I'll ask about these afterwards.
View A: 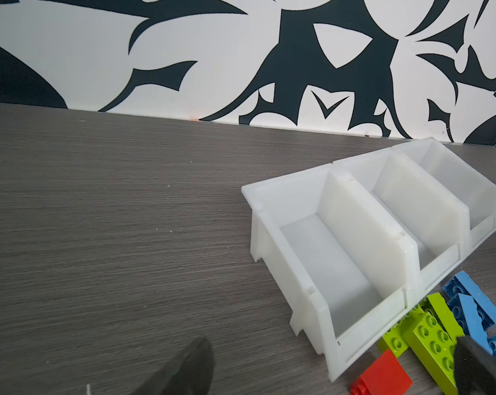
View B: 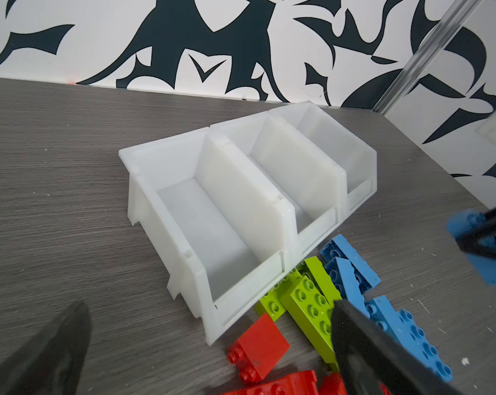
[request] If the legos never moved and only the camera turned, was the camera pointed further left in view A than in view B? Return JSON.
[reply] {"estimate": "yes"}
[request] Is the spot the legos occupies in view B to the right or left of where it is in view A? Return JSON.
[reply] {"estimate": "left"}
